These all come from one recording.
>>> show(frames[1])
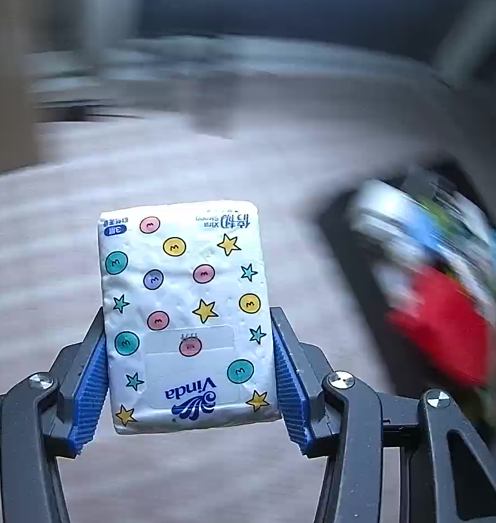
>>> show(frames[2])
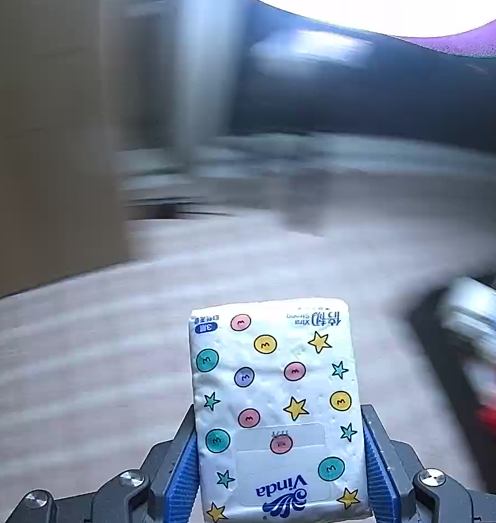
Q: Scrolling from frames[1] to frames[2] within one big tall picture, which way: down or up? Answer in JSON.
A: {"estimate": "up"}
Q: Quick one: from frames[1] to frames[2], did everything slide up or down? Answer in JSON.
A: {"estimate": "down"}
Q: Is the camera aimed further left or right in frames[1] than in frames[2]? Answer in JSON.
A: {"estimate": "right"}
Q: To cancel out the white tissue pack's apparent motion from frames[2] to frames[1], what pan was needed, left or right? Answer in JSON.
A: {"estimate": "left"}
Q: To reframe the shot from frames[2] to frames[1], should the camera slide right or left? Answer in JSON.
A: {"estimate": "right"}
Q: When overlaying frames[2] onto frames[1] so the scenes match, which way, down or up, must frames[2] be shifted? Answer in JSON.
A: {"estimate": "up"}
